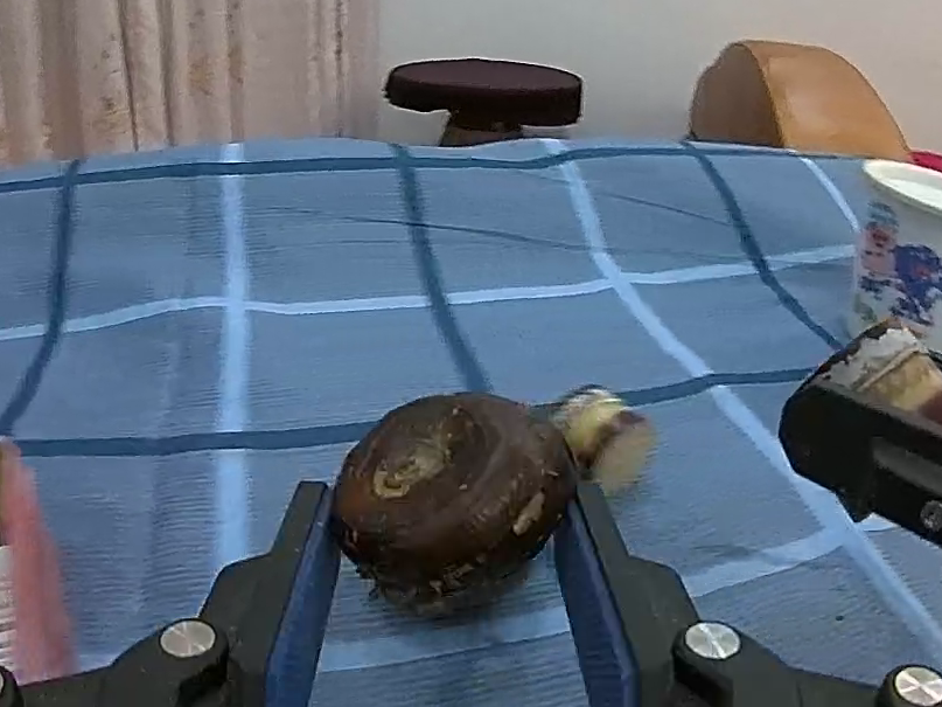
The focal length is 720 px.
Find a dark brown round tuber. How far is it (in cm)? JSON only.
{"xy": [453, 490], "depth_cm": 10.5}
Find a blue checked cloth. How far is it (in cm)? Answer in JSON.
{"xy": [225, 355], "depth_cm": 31.8}
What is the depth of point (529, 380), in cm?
31.6
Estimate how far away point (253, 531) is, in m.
0.23
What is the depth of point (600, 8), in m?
2.33
